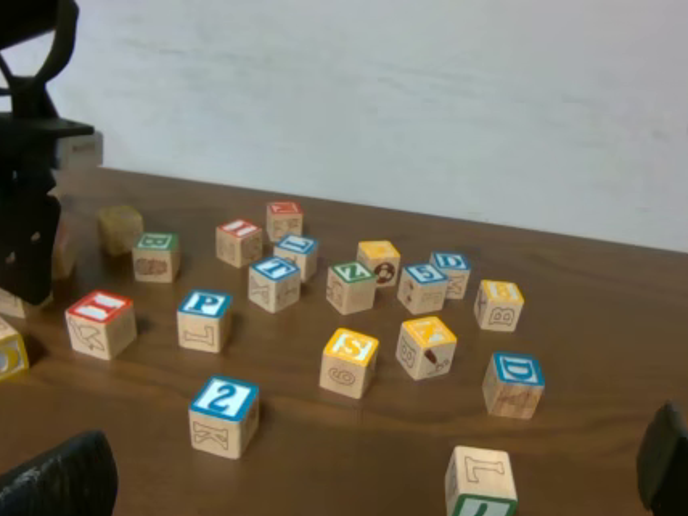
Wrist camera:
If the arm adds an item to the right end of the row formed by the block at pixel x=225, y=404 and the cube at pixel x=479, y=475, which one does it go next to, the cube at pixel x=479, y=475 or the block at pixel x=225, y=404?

The cube

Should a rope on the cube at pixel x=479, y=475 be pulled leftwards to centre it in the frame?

Yes

